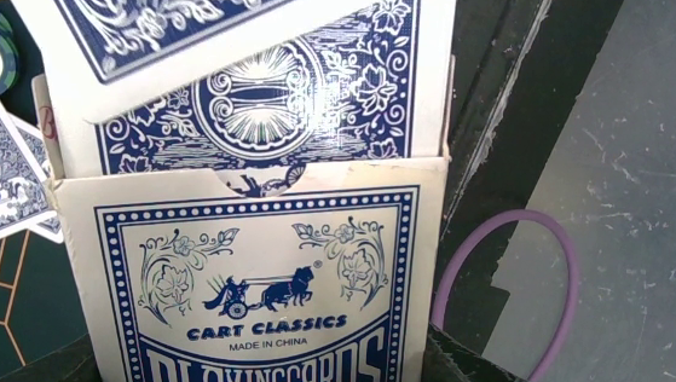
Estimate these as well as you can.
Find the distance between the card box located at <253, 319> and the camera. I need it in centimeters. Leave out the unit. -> 9.3
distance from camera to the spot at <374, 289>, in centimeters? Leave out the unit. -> 9.5
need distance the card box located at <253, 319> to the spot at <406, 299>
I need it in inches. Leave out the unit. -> 1.1
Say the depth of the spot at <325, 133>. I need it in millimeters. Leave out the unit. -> 85
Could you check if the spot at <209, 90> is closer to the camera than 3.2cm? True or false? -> false
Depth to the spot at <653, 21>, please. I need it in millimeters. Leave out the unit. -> 355
